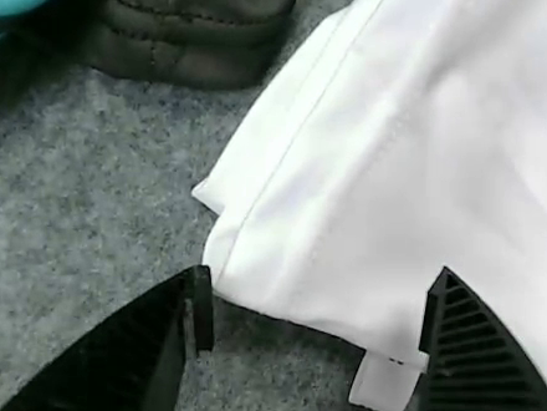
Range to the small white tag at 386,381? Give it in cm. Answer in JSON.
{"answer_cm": 16}
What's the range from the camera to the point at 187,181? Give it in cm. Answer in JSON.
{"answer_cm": 15}
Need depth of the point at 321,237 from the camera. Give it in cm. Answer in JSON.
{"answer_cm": 14}
